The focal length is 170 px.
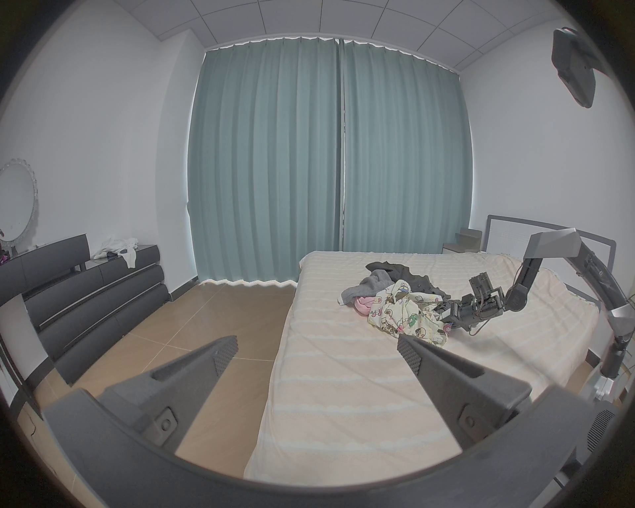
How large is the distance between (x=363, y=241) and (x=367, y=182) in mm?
605

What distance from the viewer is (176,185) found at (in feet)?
4.342

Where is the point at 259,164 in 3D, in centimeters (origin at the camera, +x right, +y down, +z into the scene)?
(-56.3, -88.2, 150.5)

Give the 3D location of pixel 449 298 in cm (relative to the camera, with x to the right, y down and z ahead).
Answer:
(60.9, 20.4, 65.0)

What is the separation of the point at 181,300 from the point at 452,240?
313.9 centimetres

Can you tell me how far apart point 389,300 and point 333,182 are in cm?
133.6

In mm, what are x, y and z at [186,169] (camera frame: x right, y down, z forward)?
(-1382, -901, 1415)

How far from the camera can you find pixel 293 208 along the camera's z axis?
1644mm

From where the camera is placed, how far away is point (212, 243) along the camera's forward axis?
1.676 metres

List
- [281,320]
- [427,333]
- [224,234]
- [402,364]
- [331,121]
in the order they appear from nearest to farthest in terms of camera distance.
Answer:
[402,364], [427,333], [281,320], [331,121], [224,234]

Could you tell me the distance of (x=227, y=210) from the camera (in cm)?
160.9

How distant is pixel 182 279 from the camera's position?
1481 mm

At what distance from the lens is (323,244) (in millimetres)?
1723

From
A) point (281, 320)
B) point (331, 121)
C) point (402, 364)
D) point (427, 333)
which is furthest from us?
point (331, 121)

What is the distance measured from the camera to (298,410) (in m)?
0.254

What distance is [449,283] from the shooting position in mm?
820

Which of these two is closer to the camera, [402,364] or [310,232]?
[402,364]

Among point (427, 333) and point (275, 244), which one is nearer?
point (427, 333)

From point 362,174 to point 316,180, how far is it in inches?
18.22

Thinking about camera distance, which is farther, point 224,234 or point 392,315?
point 224,234

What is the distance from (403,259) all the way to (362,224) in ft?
1.914

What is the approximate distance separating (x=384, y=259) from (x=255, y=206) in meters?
1.301

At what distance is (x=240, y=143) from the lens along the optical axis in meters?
1.431
